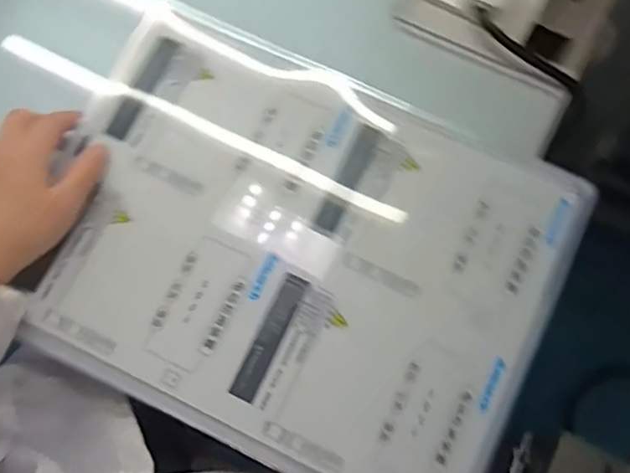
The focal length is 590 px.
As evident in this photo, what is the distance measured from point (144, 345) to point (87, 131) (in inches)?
7.10

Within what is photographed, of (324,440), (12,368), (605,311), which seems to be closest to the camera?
(324,440)

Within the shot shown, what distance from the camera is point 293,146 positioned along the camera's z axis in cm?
46.8

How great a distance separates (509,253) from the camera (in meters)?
0.45

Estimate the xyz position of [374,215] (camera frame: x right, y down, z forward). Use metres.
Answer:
(0.045, -0.015, 0.449)

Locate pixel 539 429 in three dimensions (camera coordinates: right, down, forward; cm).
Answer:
(30.3, 26.2, 80.2)

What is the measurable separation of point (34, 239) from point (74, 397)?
0.473 feet

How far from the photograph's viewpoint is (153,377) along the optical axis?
0.42 m

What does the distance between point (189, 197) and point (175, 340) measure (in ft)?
0.36

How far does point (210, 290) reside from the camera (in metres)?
0.43

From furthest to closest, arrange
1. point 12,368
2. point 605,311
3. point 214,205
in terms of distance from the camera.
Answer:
point 605,311
point 12,368
point 214,205

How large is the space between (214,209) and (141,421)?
0.547 ft

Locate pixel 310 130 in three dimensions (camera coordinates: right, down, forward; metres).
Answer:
(-0.004, -0.084, 0.472)

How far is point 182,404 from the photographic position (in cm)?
41.4

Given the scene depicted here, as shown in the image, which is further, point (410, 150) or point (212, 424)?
point (410, 150)

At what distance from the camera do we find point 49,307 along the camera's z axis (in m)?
0.42

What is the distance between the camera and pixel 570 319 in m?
0.84

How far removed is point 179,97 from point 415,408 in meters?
0.30

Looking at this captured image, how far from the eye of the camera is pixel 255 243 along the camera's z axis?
17.37 inches

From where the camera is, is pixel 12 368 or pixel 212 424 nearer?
pixel 212 424

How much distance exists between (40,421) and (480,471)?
1.143ft

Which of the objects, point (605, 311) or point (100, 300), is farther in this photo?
point (605, 311)

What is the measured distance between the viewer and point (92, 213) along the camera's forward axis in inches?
17.57
